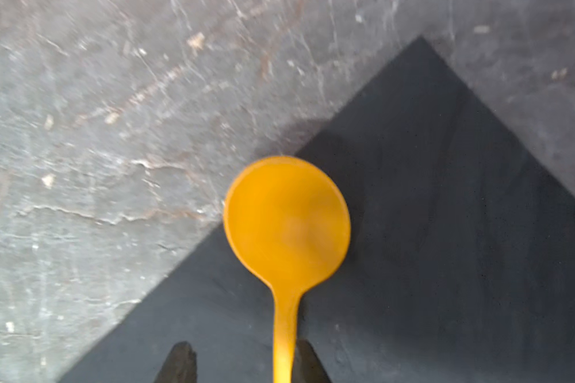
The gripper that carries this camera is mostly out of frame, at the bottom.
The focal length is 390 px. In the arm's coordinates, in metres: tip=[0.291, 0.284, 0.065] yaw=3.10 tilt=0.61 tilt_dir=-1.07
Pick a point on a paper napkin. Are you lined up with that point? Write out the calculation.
Paper napkin: at (478, 266)
Spot straight below the gripper: (278, 314)
Offset right in the picture ≈ 0.061 m
Offset up in the picture ≈ 0.019 m
Picture right, in the arm's axes = (cos(yaw), sin(yaw)) = (cos(3.10), sin(3.10)) = (-0.999, 0.042)
Picture up, in the arm's axes = (-sin(yaw), cos(yaw)) = (-0.042, -0.999)
Move = offset right × picture right + offset up × picture up = 0.061 × (-0.999, 0.042) + 0.019 × (-0.042, -0.999) = (-0.062, -0.016) m
New position = tip + move = (0.291, 0.284) + (-0.062, -0.016) = (0.229, 0.268) m
Length of the move = √((-0.062)² + (-0.016)²) = 0.064 m
Lined up (within 0.02 m)? 0.064 ≥ 0.02, so no
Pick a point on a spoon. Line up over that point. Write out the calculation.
Spoon: at (286, 237)
Spot straight below the gripper: (278, 314)
Offset right in the picture ≈ 0.004 m
Offset up in the picture ≈ 0.025 m
Picture right, in the arm's axes = (cos(yaw), sin(yaw)) = (cos(3.10), sin(3.10)) = (-0.999, 0.042)
Picture up, in the arm's axes = (-sin(yaw), cos(yaw)) = (-0.042, -0.999)
Move = offset right × picture right + offset up × picture up = 0.004 × (-0.999, 0.042) + 0.025 × (-0.042, -0.999) = (-0.005, -0.025) m
New position = tip + move = (0.291, 0.284) + (-0.005, -0.025) = (0.286, 0.259) m
Length of the move = √((-0.005)² + (-0.025)²) = 0.025 m
Lined up before moving (within 0.02 m)? 0.025 ≥ 0.02, so no
